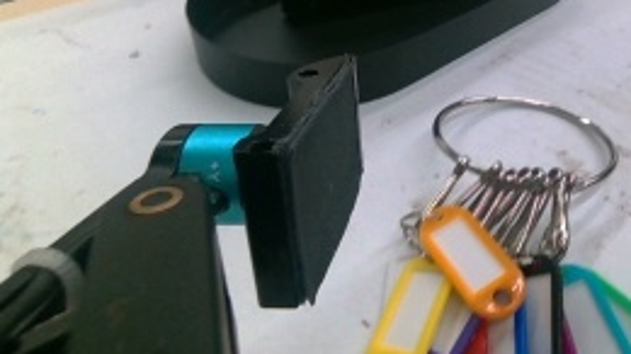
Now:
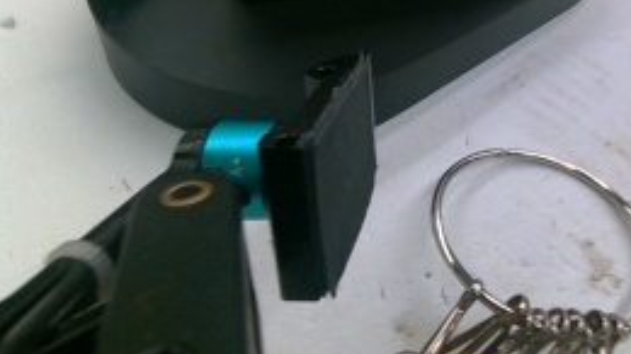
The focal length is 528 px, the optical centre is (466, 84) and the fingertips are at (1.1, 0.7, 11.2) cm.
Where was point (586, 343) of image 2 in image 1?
[544, 187]
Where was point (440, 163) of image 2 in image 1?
[441, 108]
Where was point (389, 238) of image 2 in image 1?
[407, 156]
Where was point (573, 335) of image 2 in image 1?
[534, 182]
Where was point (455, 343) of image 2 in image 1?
[448, 201]
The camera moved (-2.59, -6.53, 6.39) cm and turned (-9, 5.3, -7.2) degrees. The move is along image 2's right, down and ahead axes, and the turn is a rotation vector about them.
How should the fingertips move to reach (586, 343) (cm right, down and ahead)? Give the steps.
In image 1: (544, 187)
Lens distortion: small
With the camera's turn undone = (544, 187) rotated by (9, -5.3, 7.2) degrees = (486, 108)
Parallax in y = 108 - 343 = -235 px
Pixels from centre = 108 - 84 = 24 px
Depth = (focal length * move down - pixels from centre * move ahead) / parallax = (528 * (-6.53) - 24 * 6.39) / (-235) = (-3447.84 - 153.36) / (-235) = -3601.2 / (-235) = 15.3 cm
Right of the camera = (x - centre x) * depth / focal length = (586 - 466) * 15.3 / 528 = 3.5 cm
Down from the camera = (y - centre y) * depth / focal length = (343 - 84) * 15.3 / 528 = 7.5 cm
Offset = (right, down, depth) - fingertips = (3.5, 7.5, 15.3) - (1.1, 0.7, 11.2) = (2.4, 6.8, 4.1) cm
Would the fingertips close on that exact spot? no
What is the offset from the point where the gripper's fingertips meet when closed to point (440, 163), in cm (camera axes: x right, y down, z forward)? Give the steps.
In image 1: (441, 108)
Lens distortion: small
With the camera's turn undone = (441, 108) rotated by (9, -5.3, 7.2) degrees = (394, 18)
Parallax in y = 18 - 163 = -145 px
Pixels from centre = 18 - 84 = -66 px
Depth = (focal length * move down - pixels from centre * move ahead) / parallax = (528 * (-6.53) - (-66) * 6.39) / (-145) = (-3447.84 - (-421.74)) / (-145) = -3026.1 / (-145) = 20.9 cm
Right of the camera = (x - centre x) * depth / focal length = (440 - 466) * 20.9 / 528 = -1.0 cm
Down from the camera = (y - centre y) * depth / focal length = (163 - 84) * 20.9 / 528 = 3.1 cm
Offset = (right, down, depth) - fingertips = (-1.0, 3.1, 20.9) - (1.1, 0.7, 11.2) = (-2.1, 2.4, 9.7) cm
Would the fingertips close on that exact spot? no
